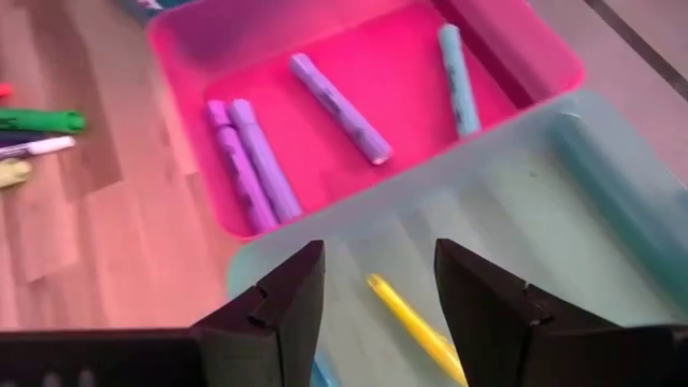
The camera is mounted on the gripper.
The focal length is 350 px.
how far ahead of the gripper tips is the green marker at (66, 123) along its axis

18.5 centimeters

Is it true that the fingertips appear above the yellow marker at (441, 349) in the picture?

Yes

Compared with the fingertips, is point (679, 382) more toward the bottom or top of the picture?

Bottom

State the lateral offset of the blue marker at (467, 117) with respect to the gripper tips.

7.8 centimeters to the right

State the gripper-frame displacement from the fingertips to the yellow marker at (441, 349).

4.6 centimeters to the right, then 11.3 centimeters down, then 7.4 centimeters forward

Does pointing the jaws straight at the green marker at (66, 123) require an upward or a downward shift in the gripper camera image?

Up

